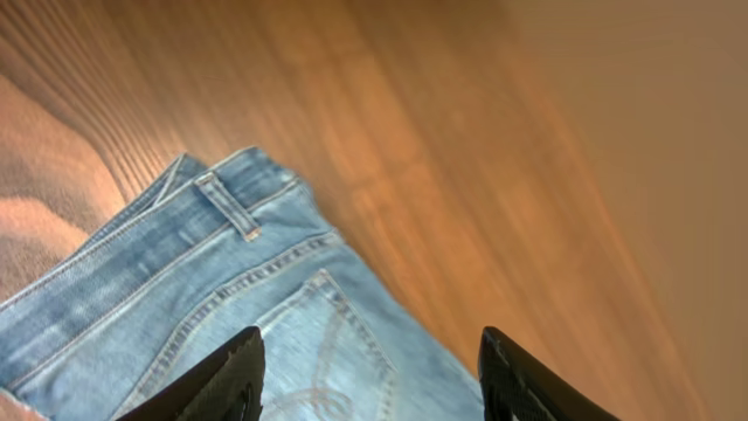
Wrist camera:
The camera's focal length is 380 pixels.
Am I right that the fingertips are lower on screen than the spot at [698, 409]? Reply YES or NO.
NO

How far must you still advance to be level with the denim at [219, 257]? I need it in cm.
17.6 cm

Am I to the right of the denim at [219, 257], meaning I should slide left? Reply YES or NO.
YES

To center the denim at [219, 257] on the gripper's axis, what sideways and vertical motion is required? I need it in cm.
left 12.0 cm; down 8.9 cm

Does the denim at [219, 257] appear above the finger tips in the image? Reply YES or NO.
YES

